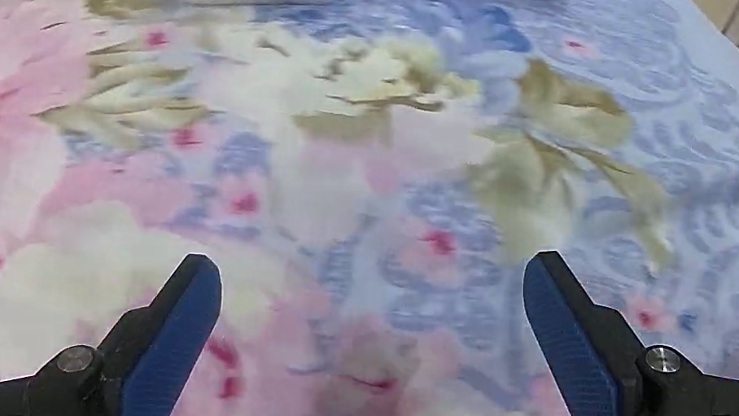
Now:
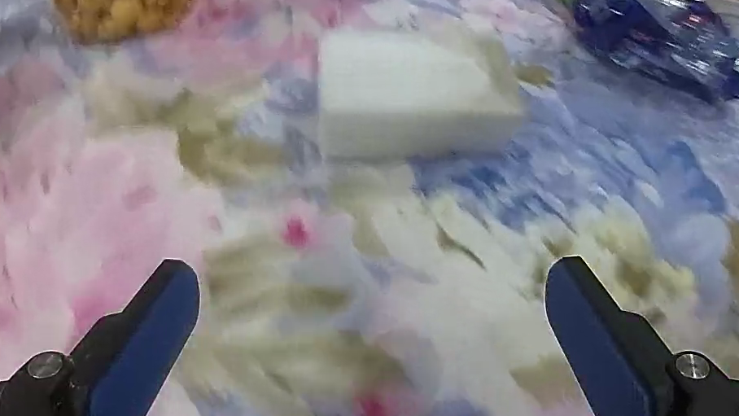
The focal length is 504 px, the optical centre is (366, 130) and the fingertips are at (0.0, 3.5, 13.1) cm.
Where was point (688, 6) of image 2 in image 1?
out of view
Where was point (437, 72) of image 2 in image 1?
out of view
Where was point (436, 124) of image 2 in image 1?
out of view
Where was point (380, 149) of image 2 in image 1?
out of view
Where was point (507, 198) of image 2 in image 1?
[322, 25]
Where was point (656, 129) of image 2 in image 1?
out of view
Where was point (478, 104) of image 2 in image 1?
out of view
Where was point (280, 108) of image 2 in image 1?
out of view
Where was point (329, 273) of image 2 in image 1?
[175, 59]
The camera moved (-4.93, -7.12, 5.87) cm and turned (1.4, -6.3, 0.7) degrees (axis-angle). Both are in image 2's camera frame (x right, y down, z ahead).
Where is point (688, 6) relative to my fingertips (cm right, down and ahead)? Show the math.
Same point in image 1: out of view, so can't triangulate
Depth by eye ≈ 20.7 cm
Right of the camera ≈ 15.9 cm
Down from the camera ≈ -6.1 cm
Offset = (right, down, depth) − fingertips = (15.9, -6.1, 20.7) − (0.0, 3.5, 13.1) = (15.9, -9.6, 7.6) cm
Would the fingertips close on that exact spot? no
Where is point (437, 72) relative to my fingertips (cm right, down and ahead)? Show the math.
Same point in image 1: out of view, so can't triangulate
Depth by eye ≈ 19.5 cm
Right of the camera = (x − centre x) × depth / focal length = (437 − 366) × 19.5 / 504 = 2.7 cm
Down from the camera = (y − centre y) × depth / focal length = (72 − 130) × 19.5 / 504 = -2.2 cm
Offset = (right, down, depth) − fingertips = (2.7, -2.2, 19.5) − (0.0, 3.5, 13.1) = (2.7, -5.7, 6.4) cm
Would the fingertips close on that exact spot? no
